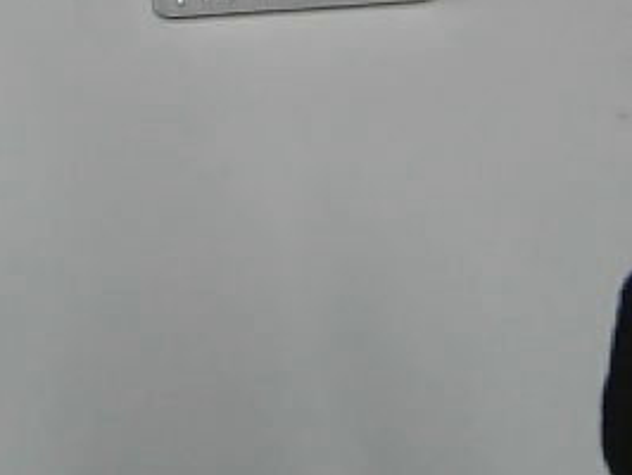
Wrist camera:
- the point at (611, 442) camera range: 13.2 cm
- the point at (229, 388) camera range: 39.2 cm
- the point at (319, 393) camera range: 39.6 cm
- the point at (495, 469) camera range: 39.3 cm
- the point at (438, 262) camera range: 43.0 cm
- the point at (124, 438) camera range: 37.8 cm
